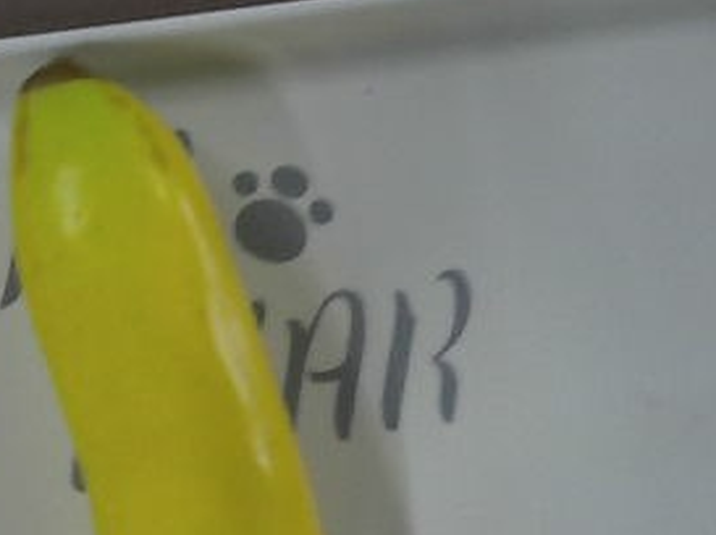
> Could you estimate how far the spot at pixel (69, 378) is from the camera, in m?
0.204
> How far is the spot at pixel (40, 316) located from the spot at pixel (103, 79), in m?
0.042
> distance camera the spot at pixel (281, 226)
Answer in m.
0.239
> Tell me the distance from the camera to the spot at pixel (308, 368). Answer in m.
0.239
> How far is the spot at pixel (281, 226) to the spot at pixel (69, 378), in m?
0.055
